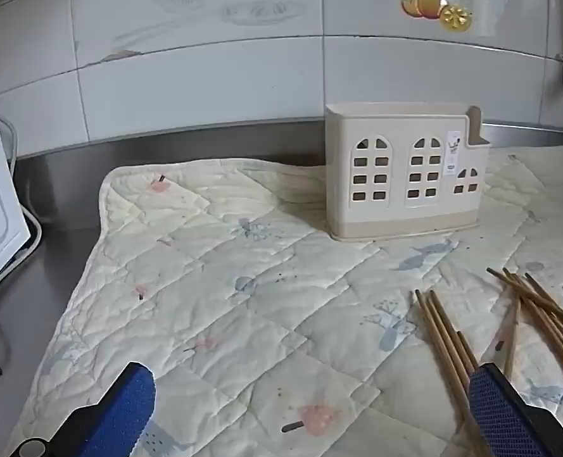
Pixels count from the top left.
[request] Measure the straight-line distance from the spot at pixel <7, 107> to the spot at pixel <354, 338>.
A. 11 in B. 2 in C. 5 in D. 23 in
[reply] D
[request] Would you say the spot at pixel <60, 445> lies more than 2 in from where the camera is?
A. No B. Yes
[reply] B
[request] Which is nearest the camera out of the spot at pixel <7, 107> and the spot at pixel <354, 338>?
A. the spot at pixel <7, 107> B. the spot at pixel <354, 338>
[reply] B
